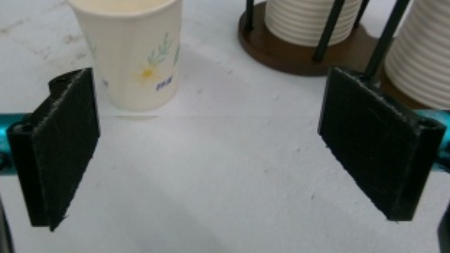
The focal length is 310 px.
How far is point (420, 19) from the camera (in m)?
0.183
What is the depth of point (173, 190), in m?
0.176
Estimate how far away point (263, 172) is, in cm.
18.2
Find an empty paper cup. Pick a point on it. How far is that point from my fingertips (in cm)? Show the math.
Where the fingertips would meet: pixel (209, 122), depth ≈ 11.2 cm
Empty paper cup: pixel (127, 32), depth ≈ 16.7 cm
Forward = object depth − fingertip depth = 16.7 − 11.2 = 5.5 cm
Right of the fingertips ≈ -3.9 cm
Down from the fingertips ≈ -4.4 cm
Straight-line distance = √(forward² + right² + down²) = √(5.5² + (-3.9)² + (-4.4)²) = 8.1 cm
